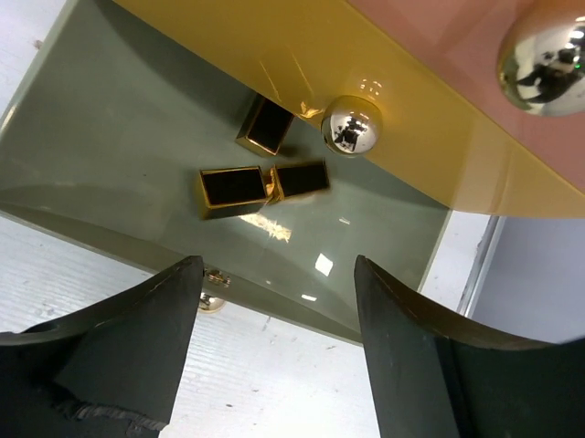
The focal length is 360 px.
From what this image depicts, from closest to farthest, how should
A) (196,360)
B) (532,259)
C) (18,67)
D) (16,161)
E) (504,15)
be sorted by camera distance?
(504,15), (16,161), (18,67), (196,360), (532,259)

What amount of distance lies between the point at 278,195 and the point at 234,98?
0.07m

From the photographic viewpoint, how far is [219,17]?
4.57 inches

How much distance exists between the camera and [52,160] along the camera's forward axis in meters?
0.15

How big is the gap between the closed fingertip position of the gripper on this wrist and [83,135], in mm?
109

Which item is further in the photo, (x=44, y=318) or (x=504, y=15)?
(x=44, y=318)

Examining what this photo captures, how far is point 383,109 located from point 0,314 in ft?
0.78

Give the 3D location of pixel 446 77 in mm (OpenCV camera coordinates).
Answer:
(43, -42, 100)

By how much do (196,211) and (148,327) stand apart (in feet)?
0.49

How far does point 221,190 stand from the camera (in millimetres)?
199

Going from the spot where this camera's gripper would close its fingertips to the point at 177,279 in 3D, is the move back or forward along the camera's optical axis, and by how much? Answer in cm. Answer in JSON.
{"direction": "back", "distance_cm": 3.0}

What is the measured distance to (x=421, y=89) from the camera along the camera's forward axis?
0.11 metres

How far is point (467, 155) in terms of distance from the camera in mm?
137

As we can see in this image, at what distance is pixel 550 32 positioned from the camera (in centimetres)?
6.7

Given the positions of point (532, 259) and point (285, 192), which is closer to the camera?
point (285, 192)

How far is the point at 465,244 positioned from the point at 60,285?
0.34 meters

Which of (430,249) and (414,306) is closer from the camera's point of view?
(414,306)

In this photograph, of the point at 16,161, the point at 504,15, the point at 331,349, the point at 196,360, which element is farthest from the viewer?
the point at 331,349

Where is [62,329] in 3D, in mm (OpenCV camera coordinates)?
(-47, 21, 72)

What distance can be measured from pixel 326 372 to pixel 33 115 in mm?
268

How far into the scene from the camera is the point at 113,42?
15.6 centimetres

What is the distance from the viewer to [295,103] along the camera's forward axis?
0.497ft

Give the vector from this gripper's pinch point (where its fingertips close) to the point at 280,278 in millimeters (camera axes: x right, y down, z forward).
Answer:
(-3, 24, 117)

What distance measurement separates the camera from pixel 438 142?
137mm

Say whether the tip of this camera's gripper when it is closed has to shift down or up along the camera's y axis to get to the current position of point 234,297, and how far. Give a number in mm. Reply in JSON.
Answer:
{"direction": "down", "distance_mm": 23}

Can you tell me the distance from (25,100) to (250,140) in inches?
4.47

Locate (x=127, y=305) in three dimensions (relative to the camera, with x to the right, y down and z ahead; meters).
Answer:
(-0.042, 0.021, 0.091)
